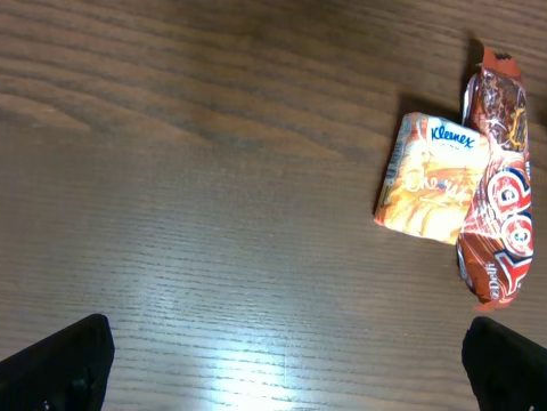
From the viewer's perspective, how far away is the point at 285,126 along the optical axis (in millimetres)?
241

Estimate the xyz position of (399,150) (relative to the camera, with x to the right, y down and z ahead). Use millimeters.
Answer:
(81, -36, 235)

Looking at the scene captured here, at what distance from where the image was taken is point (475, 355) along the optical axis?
88 mm

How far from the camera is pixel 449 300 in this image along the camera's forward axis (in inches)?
10.59

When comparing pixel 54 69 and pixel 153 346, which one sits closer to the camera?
pixel 54 69

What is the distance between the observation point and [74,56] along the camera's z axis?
0.732ft

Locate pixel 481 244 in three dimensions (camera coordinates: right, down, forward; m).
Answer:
(0.142, 0.027, 0.247)

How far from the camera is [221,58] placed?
23.2 centimetres

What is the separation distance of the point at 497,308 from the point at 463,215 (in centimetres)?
10.0

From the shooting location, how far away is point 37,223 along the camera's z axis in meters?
0.233

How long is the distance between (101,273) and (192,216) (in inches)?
2.69

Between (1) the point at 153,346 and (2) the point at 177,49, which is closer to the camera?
(2) the point at 177,49

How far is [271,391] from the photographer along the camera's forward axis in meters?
0.264

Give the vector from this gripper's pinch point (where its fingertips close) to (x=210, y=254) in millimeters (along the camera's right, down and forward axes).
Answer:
(-44, -2, 152)

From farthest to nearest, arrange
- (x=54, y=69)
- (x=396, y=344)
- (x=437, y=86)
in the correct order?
(x=396, y=344)
(x=437, y=86)
(x=54, y=69)

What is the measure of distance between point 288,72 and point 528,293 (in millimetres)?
244

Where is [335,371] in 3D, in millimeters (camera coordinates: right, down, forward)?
(45, 121, 267)

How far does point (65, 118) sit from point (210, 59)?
0.310ft

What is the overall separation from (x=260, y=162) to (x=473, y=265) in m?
0.163

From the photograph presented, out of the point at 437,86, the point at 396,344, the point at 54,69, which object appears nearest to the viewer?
the point at 54,69

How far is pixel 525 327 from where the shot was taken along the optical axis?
0.915 ft

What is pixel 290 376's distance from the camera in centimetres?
26.4

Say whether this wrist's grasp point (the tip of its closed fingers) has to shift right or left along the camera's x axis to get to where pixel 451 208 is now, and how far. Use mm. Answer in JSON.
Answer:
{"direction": "right", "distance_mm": 110}

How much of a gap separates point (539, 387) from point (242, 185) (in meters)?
0.196

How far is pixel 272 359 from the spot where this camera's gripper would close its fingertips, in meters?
0.181

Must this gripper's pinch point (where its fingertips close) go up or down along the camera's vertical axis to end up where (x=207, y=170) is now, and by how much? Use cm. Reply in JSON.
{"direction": "up", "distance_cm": 5.6}
